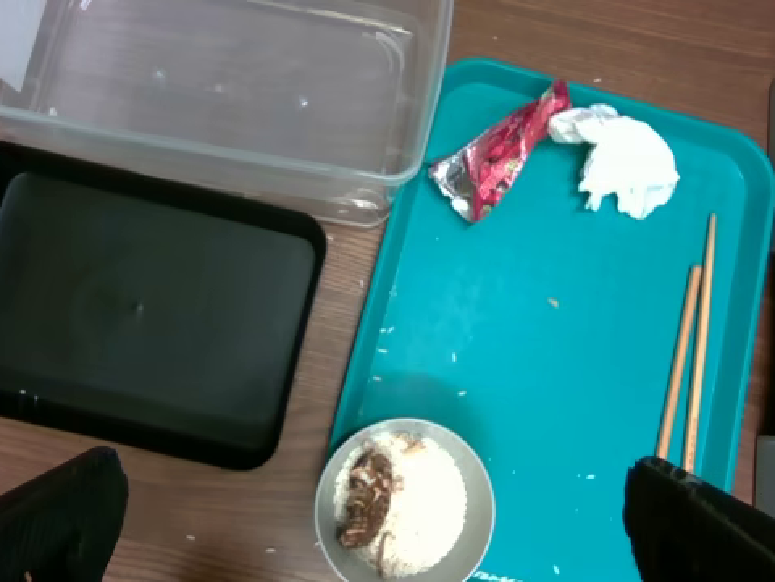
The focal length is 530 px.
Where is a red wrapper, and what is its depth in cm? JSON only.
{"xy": [475, 175], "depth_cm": 40.2}
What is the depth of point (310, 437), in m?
0.393
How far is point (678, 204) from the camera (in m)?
0.438
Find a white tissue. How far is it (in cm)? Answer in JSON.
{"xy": [628, 170], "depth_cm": 40.2}
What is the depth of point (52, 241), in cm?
39.9
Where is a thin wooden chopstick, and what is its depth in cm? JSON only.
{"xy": [696, 269], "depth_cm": 42.9}
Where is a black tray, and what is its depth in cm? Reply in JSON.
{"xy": [105, 317], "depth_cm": 39.4}
